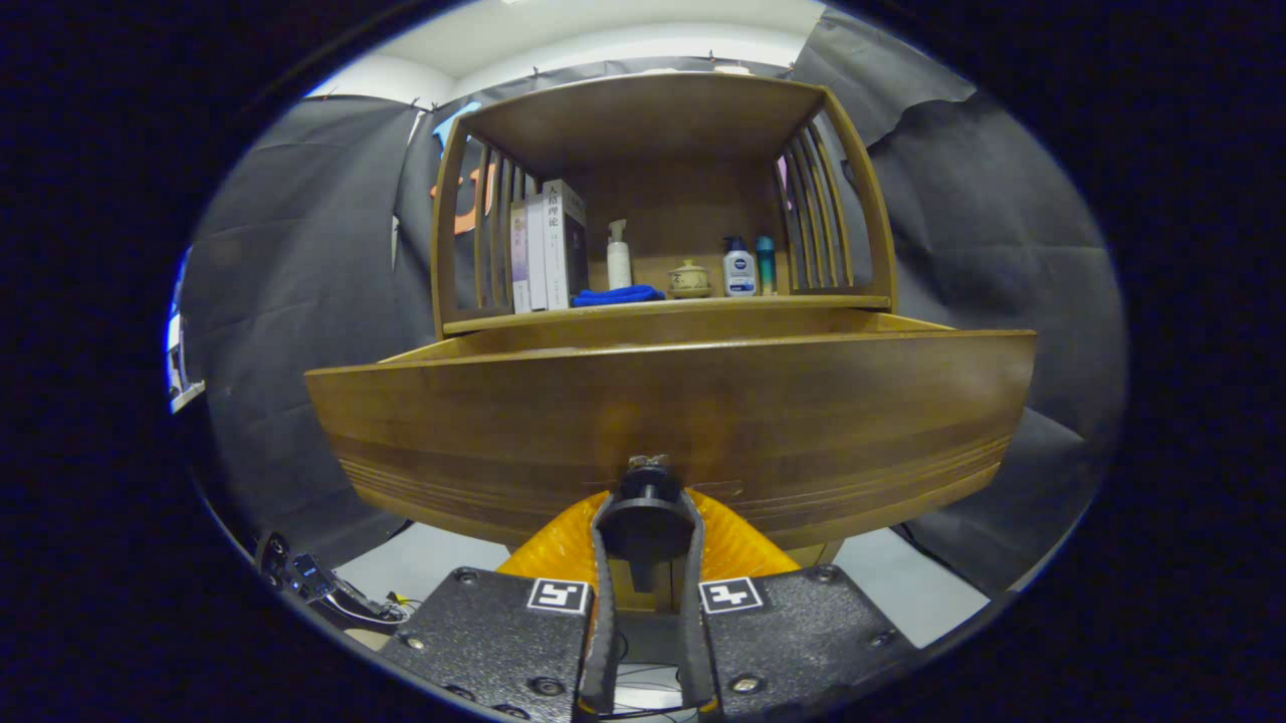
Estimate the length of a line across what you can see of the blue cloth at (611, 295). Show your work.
Physical span ≈ 14.4 cm
Opposite edges: (572, 299), (659, 291)
Apparent span = √((659 − 572)² + (299 − 291)²) = 87 px
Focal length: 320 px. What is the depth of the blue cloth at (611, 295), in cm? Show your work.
Depth = focal length × physical span / apparent span = 320 × 14.4 / 87 = 53.0 cm
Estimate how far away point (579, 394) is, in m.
0.144
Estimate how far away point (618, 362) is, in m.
0.140
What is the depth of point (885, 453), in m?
0.144
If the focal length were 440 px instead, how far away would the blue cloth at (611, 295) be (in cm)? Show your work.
Depth = focal length × physical span / apparent span = 440 × 14.4 / 87 = 72.8 cm
